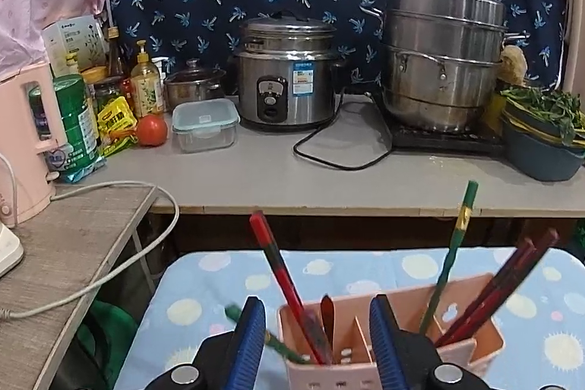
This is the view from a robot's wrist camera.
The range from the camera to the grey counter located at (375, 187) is 64 cm.
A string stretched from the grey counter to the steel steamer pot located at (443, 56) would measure 31 cm.
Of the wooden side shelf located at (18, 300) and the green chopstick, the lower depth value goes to the green chopstick.
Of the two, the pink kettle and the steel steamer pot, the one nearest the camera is the pink kettle.
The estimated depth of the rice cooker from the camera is 76 cm.
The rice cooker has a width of 22 cm.
